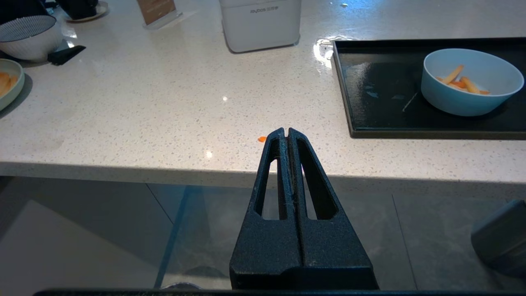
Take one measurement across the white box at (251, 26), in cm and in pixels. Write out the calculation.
Real span ≈ 14.2 cm
Opposite edges: (223, 26), (299, 26)
Span in the image = 299 − 223 = 76 px
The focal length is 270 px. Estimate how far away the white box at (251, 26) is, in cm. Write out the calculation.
Distance = focal length × real span ÷ span in the image = 270 × 14.2 ÷ 76 = 50.4 cm
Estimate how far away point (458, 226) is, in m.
1.103
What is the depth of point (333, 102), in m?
0.414
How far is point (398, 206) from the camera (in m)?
1.173
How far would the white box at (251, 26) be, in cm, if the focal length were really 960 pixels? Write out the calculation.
Distance = focal length × real span ÷ span in the image = 960 × 14.2 ÷ 76 = 179.4 cm
